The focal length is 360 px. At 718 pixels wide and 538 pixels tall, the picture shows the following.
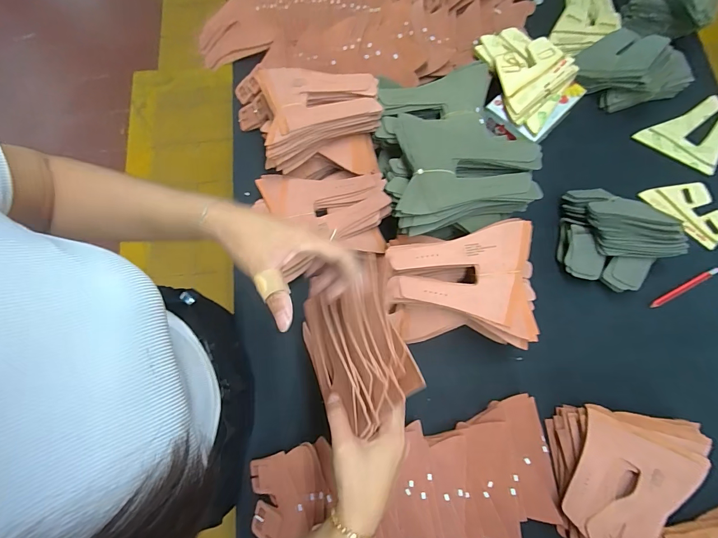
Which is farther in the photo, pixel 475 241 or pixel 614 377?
pixel 614 377

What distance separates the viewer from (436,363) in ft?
2.032

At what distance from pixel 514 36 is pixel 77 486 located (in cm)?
85.8

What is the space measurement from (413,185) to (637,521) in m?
0.535

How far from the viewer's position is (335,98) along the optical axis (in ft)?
1.922

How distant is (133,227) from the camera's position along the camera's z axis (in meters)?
0.326

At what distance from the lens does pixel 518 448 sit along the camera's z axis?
0.542 m

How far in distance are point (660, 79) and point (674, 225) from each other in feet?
0.947

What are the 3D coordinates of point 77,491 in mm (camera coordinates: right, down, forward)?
(-142, 112, 179)

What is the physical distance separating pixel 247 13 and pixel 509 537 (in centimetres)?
100.6

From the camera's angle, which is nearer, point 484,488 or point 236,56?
point 484,488

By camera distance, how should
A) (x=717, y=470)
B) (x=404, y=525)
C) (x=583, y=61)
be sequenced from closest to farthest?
(x=404, y=525), (x=717, y=470), (x=583, y=61)

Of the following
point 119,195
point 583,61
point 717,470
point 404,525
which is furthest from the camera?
point 583,61

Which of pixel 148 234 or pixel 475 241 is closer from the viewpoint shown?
pixel 148 234

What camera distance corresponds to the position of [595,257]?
24.04 inches

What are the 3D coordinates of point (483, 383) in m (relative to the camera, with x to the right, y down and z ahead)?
(0.204, 0.189, 0.608)

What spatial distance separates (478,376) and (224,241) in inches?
19.00

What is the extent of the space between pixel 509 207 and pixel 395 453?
1.292 feet

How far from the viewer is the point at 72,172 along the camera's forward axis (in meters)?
0.317

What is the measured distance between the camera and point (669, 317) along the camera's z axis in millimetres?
633

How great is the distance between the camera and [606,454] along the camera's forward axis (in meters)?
0.516

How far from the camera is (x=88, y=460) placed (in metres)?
0.190

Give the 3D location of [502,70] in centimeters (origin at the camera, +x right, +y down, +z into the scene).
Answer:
(25.9, -36.3, 66.7)
